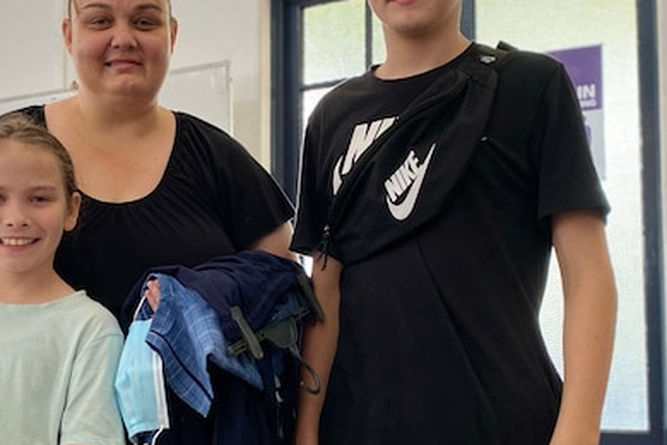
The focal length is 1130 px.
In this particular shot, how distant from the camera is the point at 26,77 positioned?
4179 millimetres

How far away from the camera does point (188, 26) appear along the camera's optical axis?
12.6 feet

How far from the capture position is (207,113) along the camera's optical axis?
3679mm

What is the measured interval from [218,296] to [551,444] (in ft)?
1.40

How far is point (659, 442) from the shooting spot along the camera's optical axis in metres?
3.17

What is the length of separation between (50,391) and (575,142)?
71cm

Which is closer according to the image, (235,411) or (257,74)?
(235,411)

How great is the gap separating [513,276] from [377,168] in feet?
0.72

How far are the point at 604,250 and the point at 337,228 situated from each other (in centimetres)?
34

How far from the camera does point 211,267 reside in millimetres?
1436

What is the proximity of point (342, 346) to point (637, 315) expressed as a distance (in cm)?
191

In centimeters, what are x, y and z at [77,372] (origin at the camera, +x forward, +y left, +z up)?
(135, 31, -18)

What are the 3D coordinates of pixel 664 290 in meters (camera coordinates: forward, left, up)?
(3.11, -0.87, -0.18)

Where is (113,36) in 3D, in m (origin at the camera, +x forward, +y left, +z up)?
(1.50, 0.30, 0.25)

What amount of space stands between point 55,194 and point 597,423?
0.73 metres

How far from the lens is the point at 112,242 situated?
1484 mm

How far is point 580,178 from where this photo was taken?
55.7 inches

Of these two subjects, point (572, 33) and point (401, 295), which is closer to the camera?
point (401, 295)

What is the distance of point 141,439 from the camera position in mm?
1375

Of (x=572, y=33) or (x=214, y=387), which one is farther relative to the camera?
(x=572, y=33)

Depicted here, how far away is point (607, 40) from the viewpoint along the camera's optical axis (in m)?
3.33
